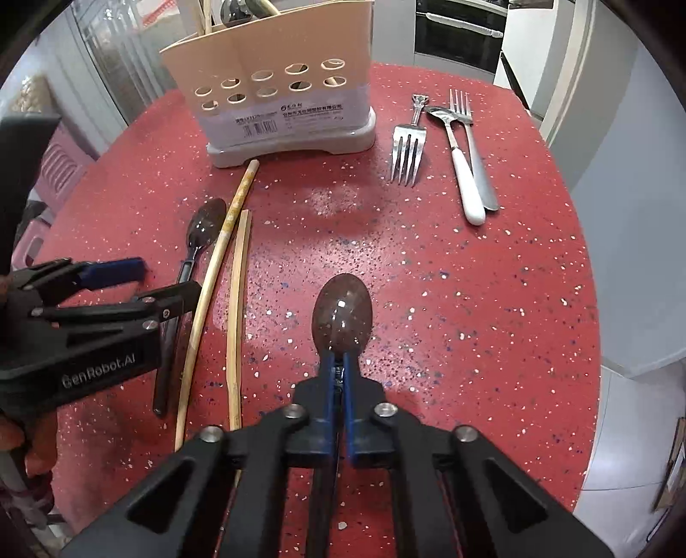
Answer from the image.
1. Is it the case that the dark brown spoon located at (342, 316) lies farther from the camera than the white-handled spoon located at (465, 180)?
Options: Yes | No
No
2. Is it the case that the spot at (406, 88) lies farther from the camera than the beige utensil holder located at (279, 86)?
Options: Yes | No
Yes
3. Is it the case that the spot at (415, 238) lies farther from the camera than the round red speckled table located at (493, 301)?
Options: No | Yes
Yes
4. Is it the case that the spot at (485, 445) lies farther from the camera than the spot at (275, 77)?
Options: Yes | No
No
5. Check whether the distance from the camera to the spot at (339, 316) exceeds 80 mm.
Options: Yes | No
Yes
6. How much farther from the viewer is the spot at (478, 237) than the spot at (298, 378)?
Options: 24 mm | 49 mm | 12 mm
24 mm
